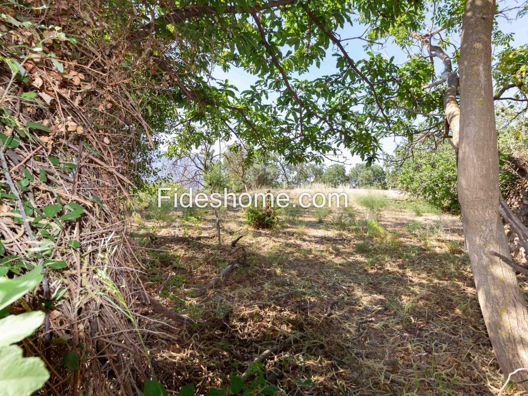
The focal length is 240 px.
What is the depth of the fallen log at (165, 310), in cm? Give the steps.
Edges: (137, 292), (190, 324)
Real size ≈ 38.8 cm
Size in pixels = √((190 − 137)² + (324 − 292)²) = 62 px
Depth = focal length × real size / size in pixels = 240 × 38.8 / 62 = 150.2 cm
